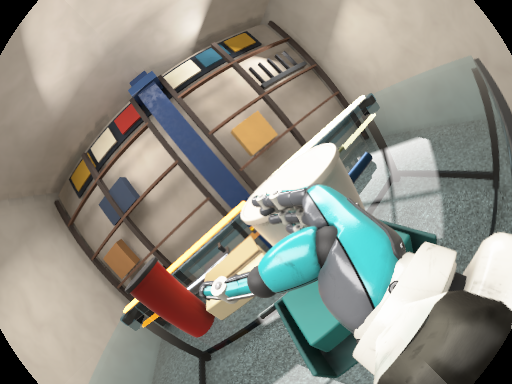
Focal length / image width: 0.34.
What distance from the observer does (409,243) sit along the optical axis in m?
0.112

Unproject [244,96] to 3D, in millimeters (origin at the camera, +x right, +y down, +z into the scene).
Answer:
(-154, -1276, 2095)

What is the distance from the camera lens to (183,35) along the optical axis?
146.1 centimetres

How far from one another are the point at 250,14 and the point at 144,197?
3.098m

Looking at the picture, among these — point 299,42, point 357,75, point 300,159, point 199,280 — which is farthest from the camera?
point 299,42

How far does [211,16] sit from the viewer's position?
139.9 centimetres

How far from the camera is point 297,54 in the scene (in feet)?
7.256

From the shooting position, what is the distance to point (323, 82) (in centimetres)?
237.7

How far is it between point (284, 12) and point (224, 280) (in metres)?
3.216

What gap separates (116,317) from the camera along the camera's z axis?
132.7cm

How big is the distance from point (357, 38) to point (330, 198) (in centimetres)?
256.2

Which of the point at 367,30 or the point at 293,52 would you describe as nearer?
the point at 367,30

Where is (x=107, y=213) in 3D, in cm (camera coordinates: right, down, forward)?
(-181.7, 26.3, 158.6)

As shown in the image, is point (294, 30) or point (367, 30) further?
point (294, 30)

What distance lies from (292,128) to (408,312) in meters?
2.156

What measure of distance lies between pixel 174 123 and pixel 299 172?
1.761 metres

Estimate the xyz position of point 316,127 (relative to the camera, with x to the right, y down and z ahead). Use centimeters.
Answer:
(89.3, -95.2, 235.6)

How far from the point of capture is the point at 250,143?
1923 mm

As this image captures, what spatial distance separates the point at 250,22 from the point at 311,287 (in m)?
3.459

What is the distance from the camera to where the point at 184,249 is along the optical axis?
2069 millimetres

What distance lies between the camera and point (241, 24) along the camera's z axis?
1901mm

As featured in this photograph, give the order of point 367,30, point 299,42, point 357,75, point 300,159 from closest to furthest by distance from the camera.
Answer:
point 300,159
point 367,30
point 357,75
point 299,42

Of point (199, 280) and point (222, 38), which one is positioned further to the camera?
point (222, 38)
